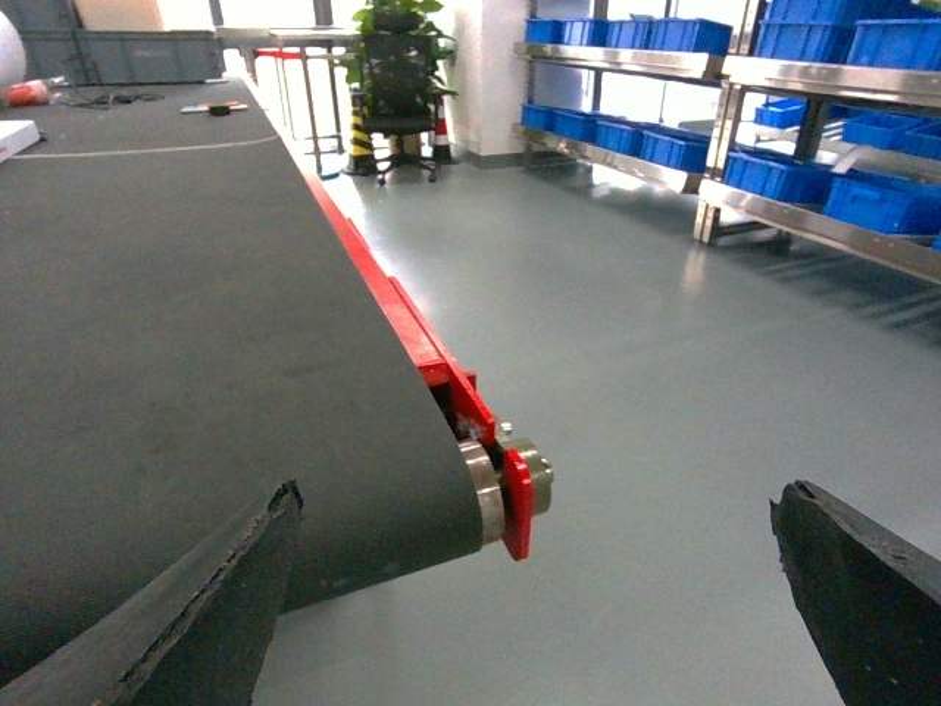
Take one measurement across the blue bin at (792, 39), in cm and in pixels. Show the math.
Real size ≈ 37.6 cm
Edges: (759, 37), (851, 45)
Size in the image = √((851 - 759)² + (45 - 37)²) = 92 px
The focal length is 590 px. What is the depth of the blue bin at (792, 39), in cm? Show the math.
Depth = focal length × real size / size in the image = 590 × 37.6 / 92 = 241.1 cm
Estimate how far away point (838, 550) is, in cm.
8.4
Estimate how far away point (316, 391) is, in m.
0.518
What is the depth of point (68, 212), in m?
0.980
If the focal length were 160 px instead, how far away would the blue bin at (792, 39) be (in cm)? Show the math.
Depth = focal length × real size / size in the image = 160 × 37.6 / 92 = 65.4 cm
